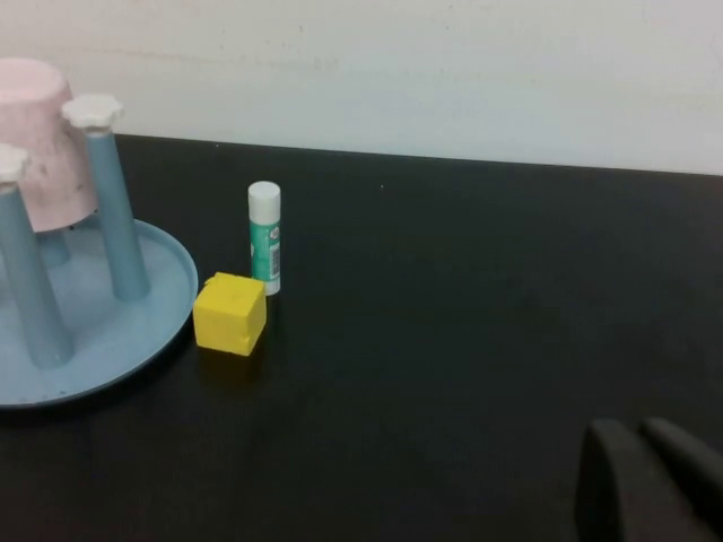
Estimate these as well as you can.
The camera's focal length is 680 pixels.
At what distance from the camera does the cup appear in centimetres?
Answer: About 34.5 cm from the camera.
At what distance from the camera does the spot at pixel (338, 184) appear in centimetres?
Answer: The spot at pixel (338, 184) sits about 52.4 cm away.
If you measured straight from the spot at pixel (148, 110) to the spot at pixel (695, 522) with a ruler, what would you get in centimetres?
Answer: Just about 53.8 cm.
